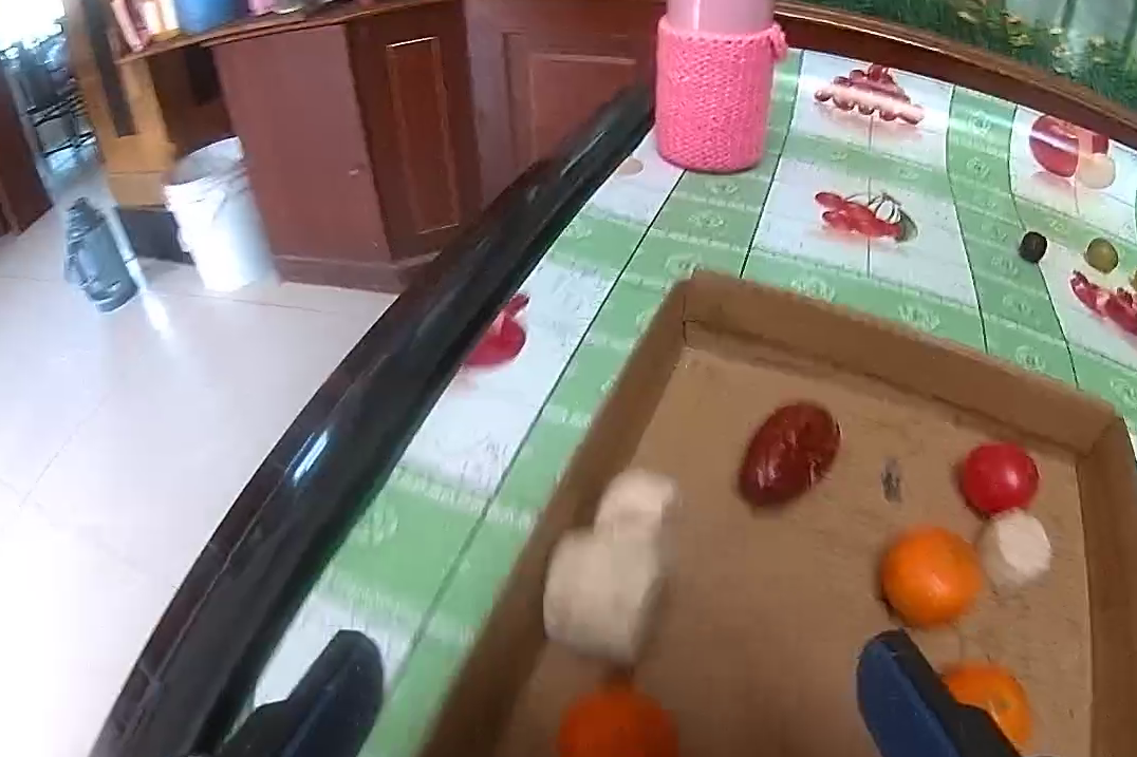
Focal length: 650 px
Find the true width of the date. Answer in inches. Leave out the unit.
1.1
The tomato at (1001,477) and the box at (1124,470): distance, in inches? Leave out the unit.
2.5
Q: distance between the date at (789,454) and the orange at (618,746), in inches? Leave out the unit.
4.4
